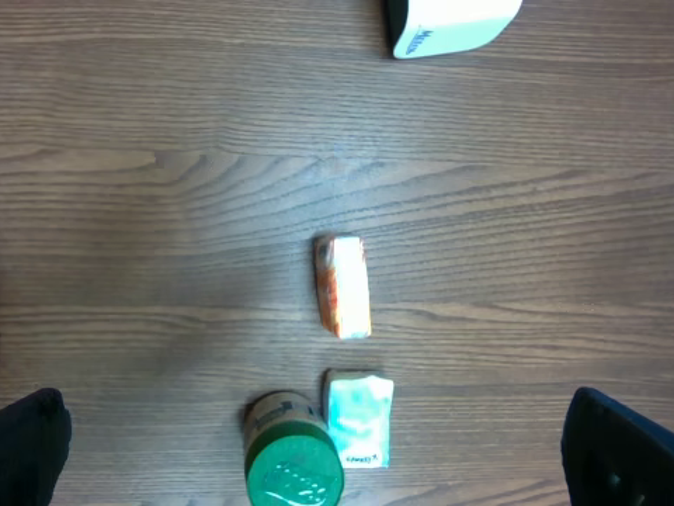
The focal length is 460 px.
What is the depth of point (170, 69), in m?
0.358
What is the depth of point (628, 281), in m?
0.415
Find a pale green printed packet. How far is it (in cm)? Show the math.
Location: (355, 391)
Edge pixels: (355, 467), (359, 373)
Span in the image = √((359 − 355)² + (467 − 373)²) = 94 px
Real span ≈ 7.5 cm
Distance = focal length × real span ÷ span in the image = 460 × 7.5 ÷ 94 = 36.7 cm
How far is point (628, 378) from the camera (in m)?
0.421
